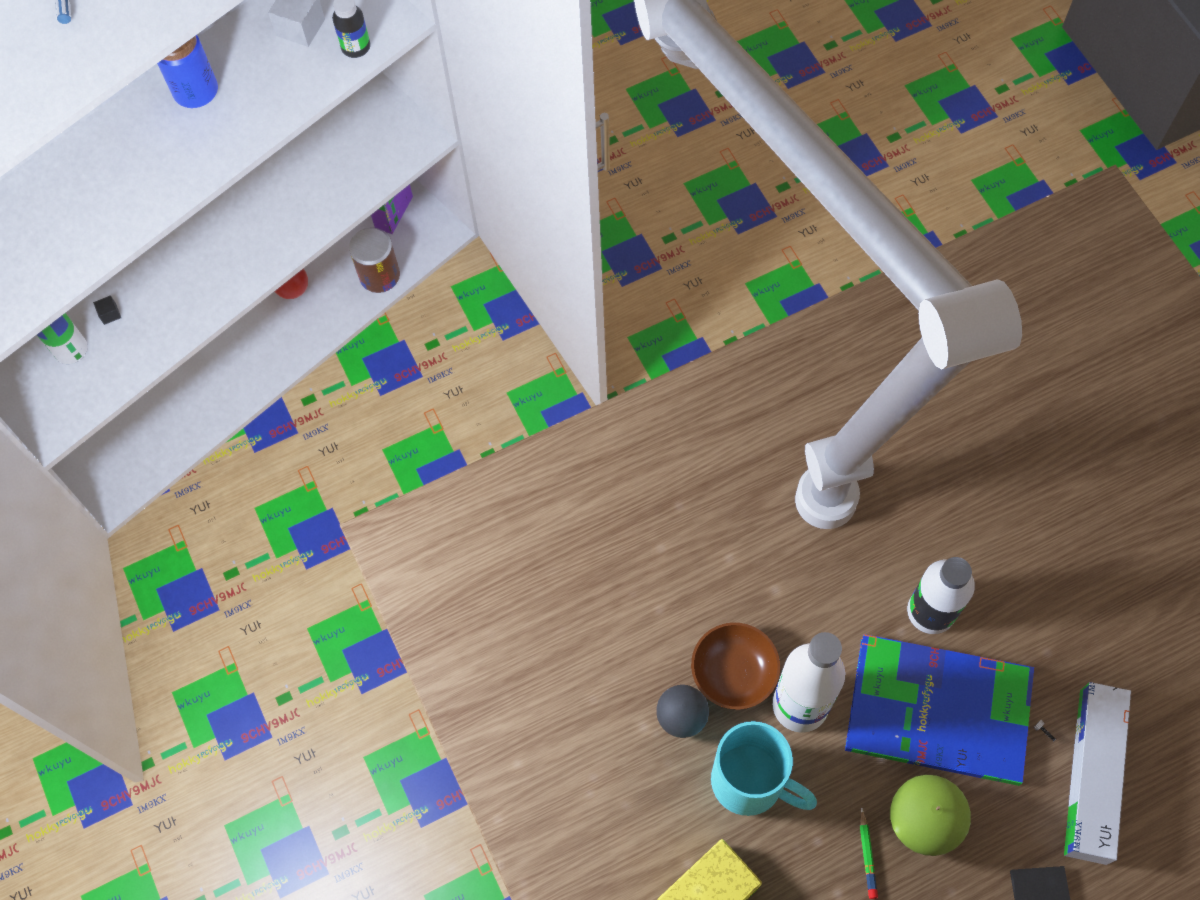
Q1. What's the range from the camera to the mug at (756, 771) in feet? Number only.
A1. 5.2

Q2. What's the range from the camera to the pencil at (868, 857) in feet? Number only.
A2. 5.1

Q3. What's the range from the camera to the bowl at (735, 665) in feet? Number only.
A3. 5.3

Q4. What's the range from the camera to the bottle at (809, 683) in feet? Number only.
A4. 4.8

Q5. What's the range from the camera to the spot at pixel (247, 456) in feet? Number only.
A5. 8.5

Q6. What's the range from the camera to the spot at pixel (863, 471) in feet? Number only.
A6. 5.2

